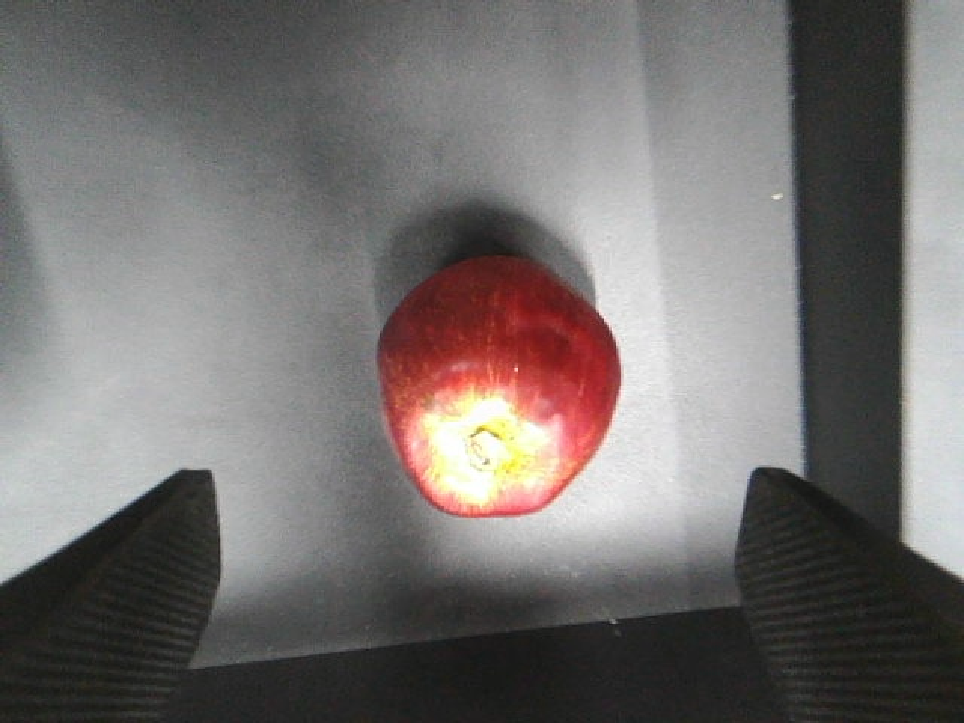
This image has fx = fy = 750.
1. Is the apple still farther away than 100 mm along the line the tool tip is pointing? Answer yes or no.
no
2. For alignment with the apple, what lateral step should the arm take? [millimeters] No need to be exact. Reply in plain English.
Just about 5 mm to the right.
